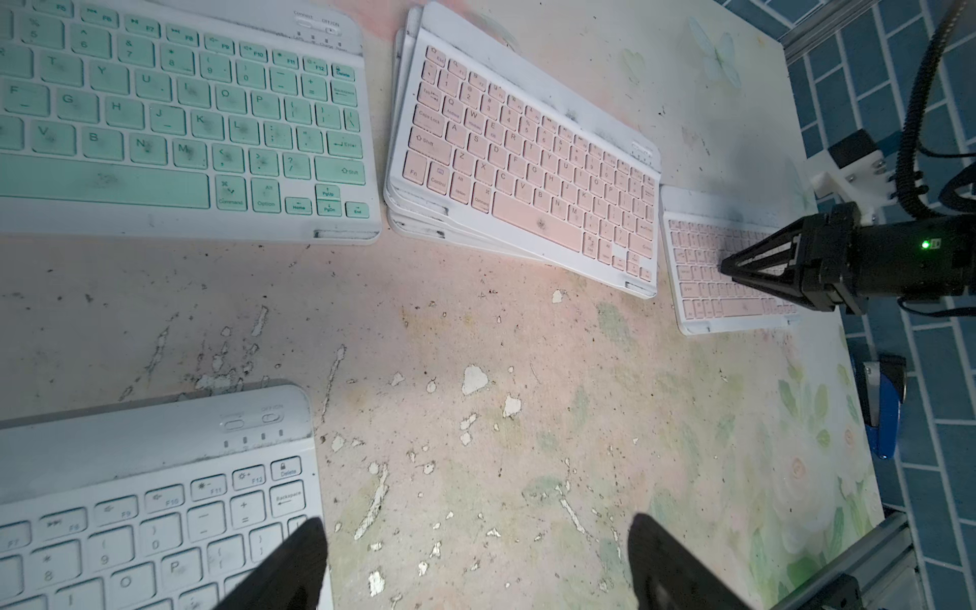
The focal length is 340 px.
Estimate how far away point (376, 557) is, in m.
0.196
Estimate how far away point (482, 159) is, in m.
0.242
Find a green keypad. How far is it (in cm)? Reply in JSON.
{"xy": [232, 193], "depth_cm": 18.7}
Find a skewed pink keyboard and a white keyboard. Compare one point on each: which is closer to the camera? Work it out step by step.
Skewed pink keyboard: pixel (493, 155), depth ≈ 24.6 cm
White keyboard: pixel (123, 532), depth ≈ 15.3 cm
Comparison: 15.3 < 24.6
Closer: white keyboard
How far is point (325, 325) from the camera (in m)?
0.201
